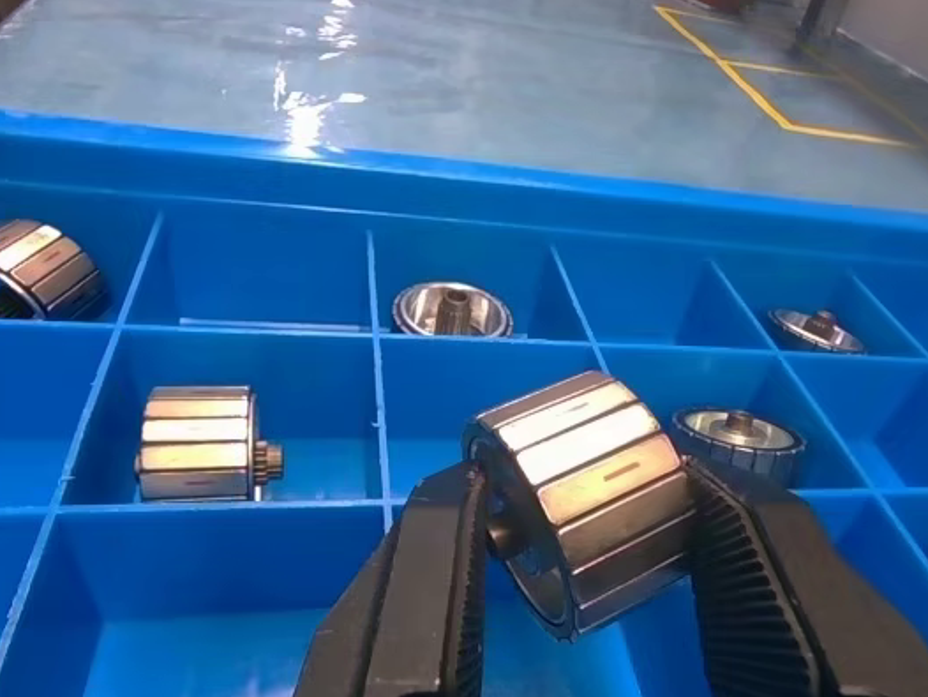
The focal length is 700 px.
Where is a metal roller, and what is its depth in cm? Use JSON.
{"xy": [202, 447], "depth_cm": 14.0}
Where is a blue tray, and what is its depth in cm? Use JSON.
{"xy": [127, 636], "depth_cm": 13.5}
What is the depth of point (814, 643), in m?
0.063
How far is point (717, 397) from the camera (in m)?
0.192
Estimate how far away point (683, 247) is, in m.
0.215
